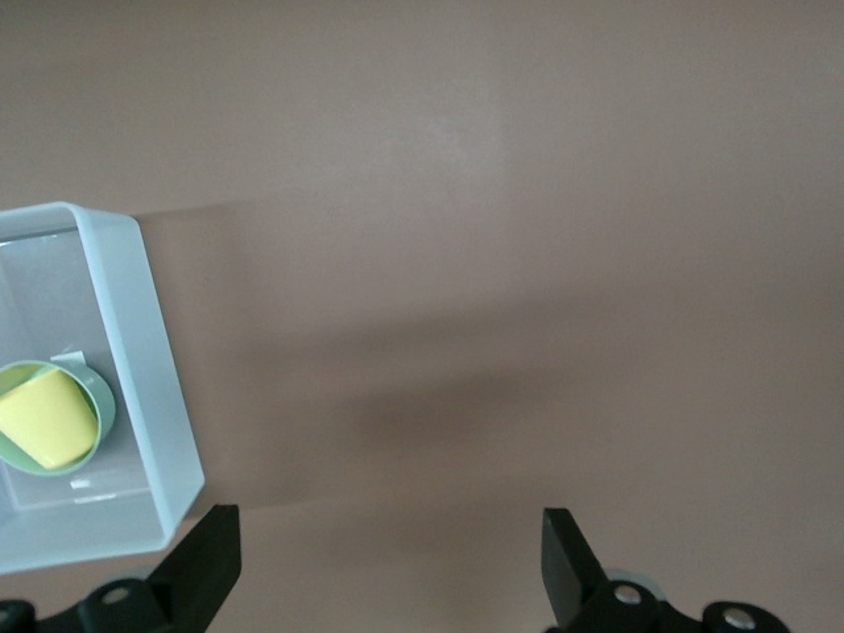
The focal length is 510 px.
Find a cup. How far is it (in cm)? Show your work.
Position in the image: (46, 421)
Edges: (58, 361), (58, 475)
Size in the image = 475 − 361 = 114 px
True size ≈ 11.2 cm
Distance = focal length × true size / size in the image = 510 × 11.2 / 114 = 50.1 cm
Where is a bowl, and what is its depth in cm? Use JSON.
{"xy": [106, 402], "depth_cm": 52.9}
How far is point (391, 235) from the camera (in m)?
0.516
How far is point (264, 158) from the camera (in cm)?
49.8
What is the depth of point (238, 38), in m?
0.473
